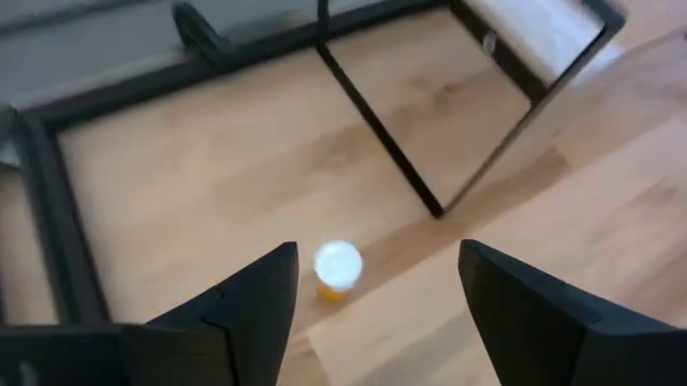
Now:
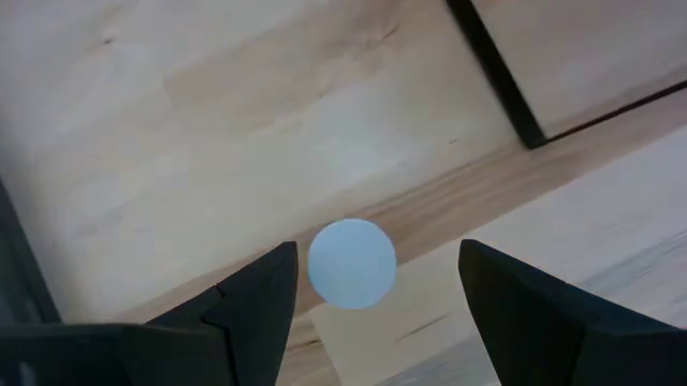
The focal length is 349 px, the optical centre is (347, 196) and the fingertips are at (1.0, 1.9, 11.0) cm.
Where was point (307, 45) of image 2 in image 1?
[302, 162]
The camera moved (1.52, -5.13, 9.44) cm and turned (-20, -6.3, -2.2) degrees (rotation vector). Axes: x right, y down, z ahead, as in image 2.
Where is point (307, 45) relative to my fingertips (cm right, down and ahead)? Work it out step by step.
In image 1: (302, 162)
Lens distortion: small
With the camera's turn undone = (302, 162) rotated by (20, 6.3, 2.2) degrees = (342, 29)
Disparity in x = 342 - 307 = 35 px
Pixels from centre = 342 - 347 = -5 px
Depth = (focal length × move right - pixels from centre × move ahead) / disparity = (349 × 1.52 - (-5) × 9.44) / 35 = (530.48 - (-47.2)) / 35 = 577.68 / 35 = 16.5 cm
Right of the camera = (x - centre x) × depth / focal length = (307 - 347) × 16.5 / 349 = -1.9 cm
Down from the camera = (y - centre y) × depth / focal length = (45 - 196) × 16.5 / 349 = -7.1 cm
Offset = (right, down, depth) - fingertips = (-1.9, -7.1, 16.5) - (1.0, 1.9, 11.0) = (-2.9, -9.0, 5.5) cm
Between the fingers? no
